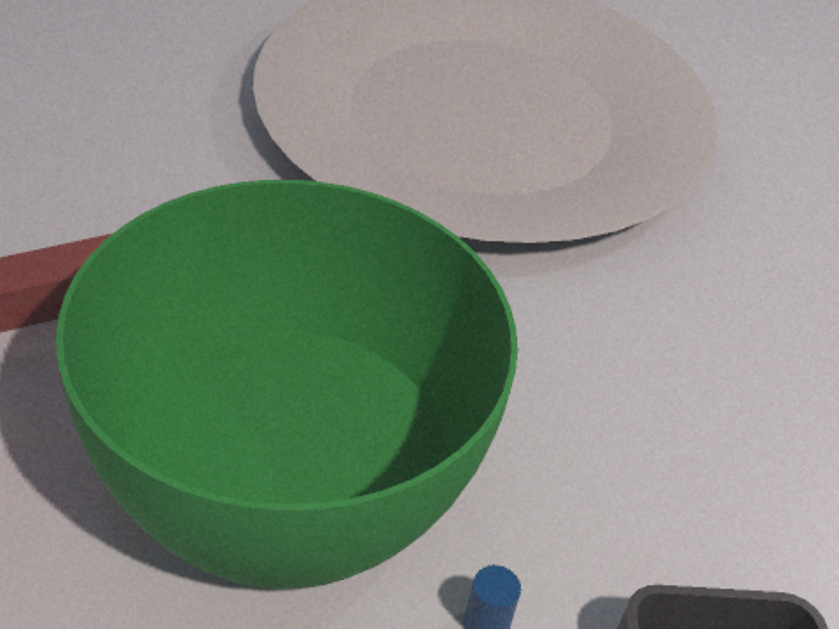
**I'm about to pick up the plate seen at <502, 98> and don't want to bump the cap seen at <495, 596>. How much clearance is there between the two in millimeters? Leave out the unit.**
175

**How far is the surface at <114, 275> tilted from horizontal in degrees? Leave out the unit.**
85

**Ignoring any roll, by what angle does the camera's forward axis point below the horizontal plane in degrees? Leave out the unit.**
44

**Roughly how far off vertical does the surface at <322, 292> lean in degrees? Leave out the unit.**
20

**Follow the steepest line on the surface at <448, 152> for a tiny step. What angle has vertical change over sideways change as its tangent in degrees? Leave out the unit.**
0

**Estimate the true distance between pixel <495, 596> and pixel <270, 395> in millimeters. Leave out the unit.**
128

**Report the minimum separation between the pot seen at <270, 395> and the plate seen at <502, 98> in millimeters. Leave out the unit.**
60

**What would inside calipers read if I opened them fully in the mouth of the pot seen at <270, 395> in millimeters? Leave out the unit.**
152

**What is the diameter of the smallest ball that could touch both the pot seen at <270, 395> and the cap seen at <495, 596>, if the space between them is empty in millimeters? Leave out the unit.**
22

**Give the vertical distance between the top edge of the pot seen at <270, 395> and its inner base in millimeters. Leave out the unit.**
67

